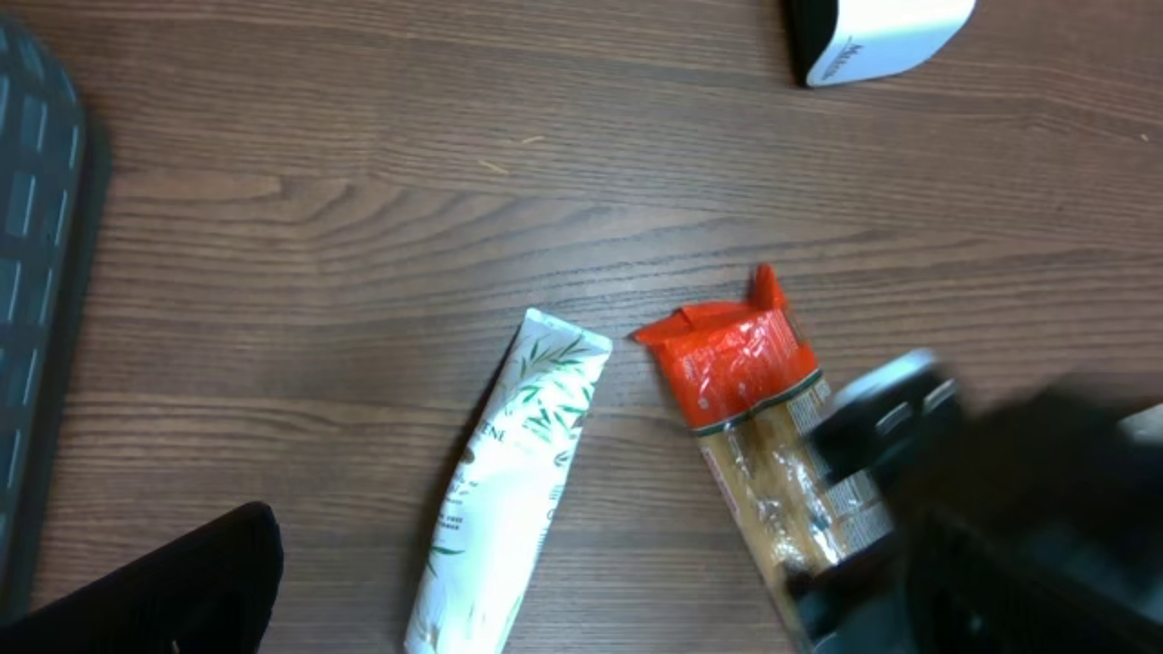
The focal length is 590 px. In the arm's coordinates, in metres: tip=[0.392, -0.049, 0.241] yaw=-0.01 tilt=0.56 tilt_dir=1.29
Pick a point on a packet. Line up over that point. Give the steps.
Packet: at (506, 487)
Going straight down, the gripper lands at: (515, 428)
Offset right in the image ≈ -0.004 m
Offset up in the image ≈ -0.029 m
Image right, in the arm's axes = (cos(yaw), sin(yaw)) = (cos(-0.01), sin(-0.01)) = (1.000, -0.010)
Image up, in the arm's axes = (-sin(yaw), cos(yaw)) = (0.010, 1.000)
Move = offset right · image right + offset up · image up = -0.004 · (1.000, -0.010) + (-0.029) · (0.010, 1.000) = (-0.004, -0.029) m
Goal = tip + move = (0.392, -0.049) + (-0.004, -0.029) = (0.388, -0.078) m
Length of the move = √((-0.004)² + (-0.029)²) = 0.029 m
Lined up already (within 0.02 m)? 0.029 ≥ 0.02, so no
